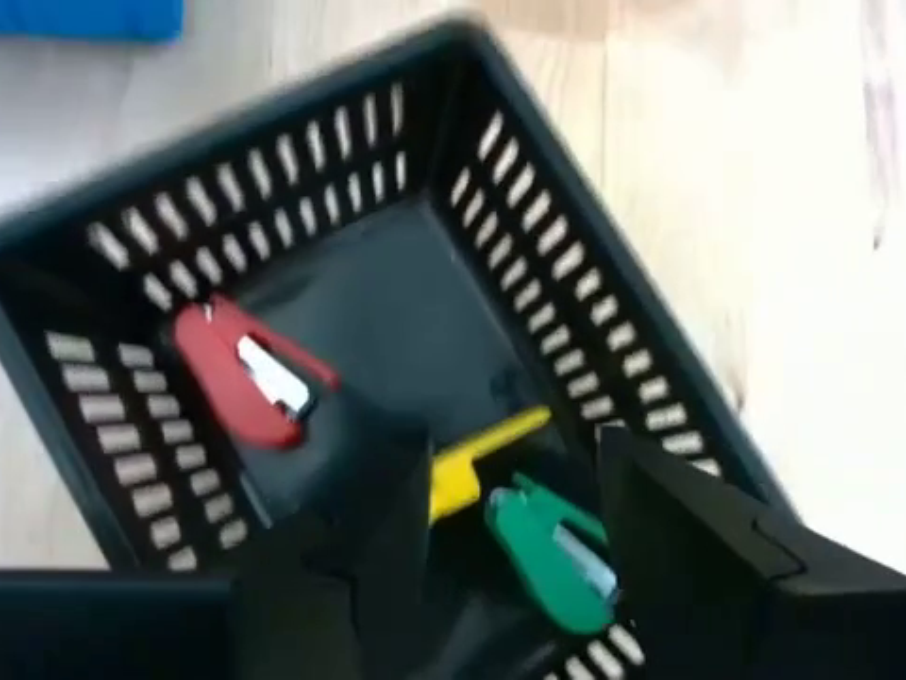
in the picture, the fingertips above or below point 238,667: above
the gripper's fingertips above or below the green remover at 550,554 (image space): above
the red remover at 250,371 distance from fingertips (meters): 0.078
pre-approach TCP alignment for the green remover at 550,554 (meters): 0.014 to the right; 0.050 down
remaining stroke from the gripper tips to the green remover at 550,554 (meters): 0.035
